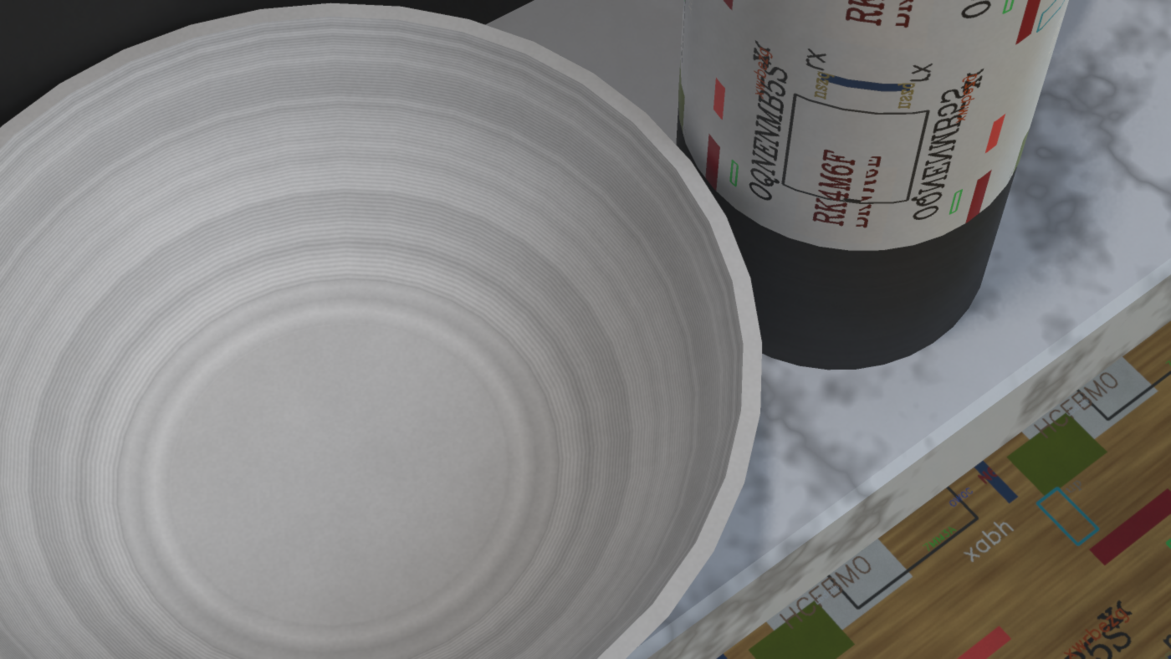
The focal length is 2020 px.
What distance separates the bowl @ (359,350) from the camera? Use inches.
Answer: about 14.4 in
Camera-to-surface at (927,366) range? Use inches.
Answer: about 14.5 in
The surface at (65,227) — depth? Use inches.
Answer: about 13.9 in
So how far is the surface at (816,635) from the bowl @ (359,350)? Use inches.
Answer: about 29.7 in
